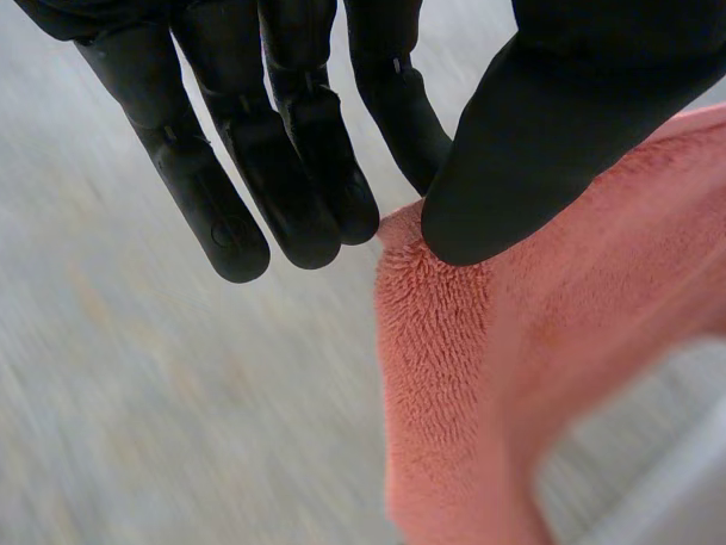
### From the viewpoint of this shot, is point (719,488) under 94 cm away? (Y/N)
Y.

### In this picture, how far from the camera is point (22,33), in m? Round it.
Roughly 0.73 m.

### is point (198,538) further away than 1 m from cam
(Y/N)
N.

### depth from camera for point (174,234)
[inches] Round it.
Roughly 25 in.

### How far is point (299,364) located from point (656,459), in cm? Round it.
Roughly 47 cm.

